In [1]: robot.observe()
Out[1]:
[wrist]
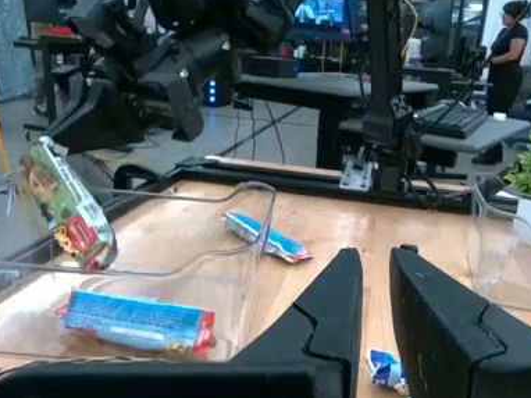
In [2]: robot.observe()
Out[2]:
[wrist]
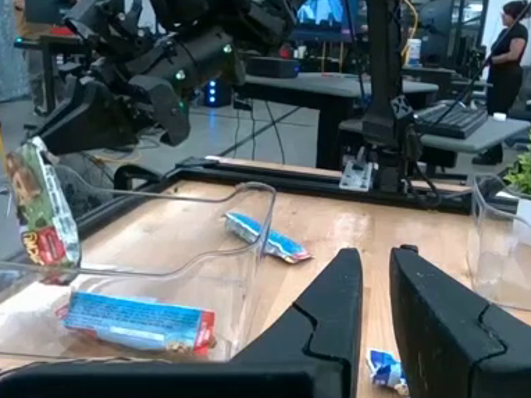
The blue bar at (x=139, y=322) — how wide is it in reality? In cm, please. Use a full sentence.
The real width of the blue bar at (x=139, y=322) is roughly 3.9 centimetres.
